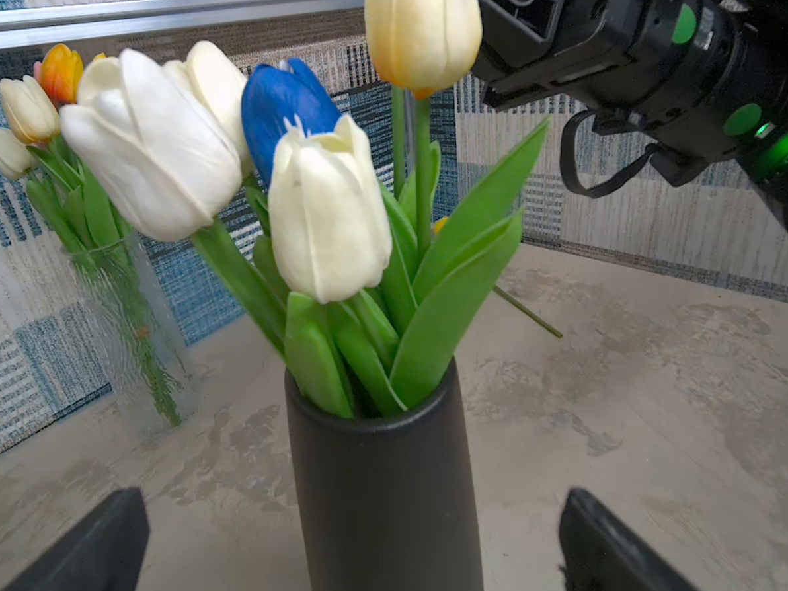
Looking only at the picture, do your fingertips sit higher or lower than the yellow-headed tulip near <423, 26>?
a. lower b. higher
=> a
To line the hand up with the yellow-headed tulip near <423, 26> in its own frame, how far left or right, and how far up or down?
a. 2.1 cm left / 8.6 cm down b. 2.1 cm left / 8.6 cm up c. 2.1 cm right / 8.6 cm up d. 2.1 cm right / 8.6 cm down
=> c
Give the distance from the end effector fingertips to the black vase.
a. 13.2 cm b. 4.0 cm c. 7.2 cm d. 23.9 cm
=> c
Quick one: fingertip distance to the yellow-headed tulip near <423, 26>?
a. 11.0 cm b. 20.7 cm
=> a
